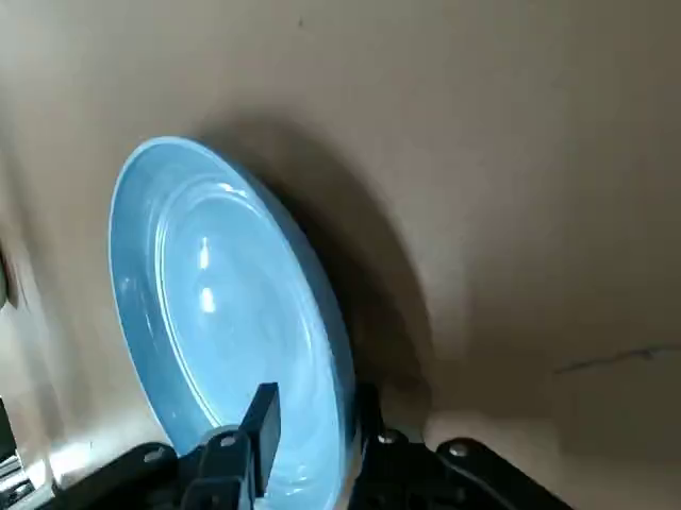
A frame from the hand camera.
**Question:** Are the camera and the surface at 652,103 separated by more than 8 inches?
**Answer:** nope

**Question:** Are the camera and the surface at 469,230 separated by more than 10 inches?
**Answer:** nope

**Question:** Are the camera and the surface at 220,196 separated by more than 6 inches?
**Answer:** yep

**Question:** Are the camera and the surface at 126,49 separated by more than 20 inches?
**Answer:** nope

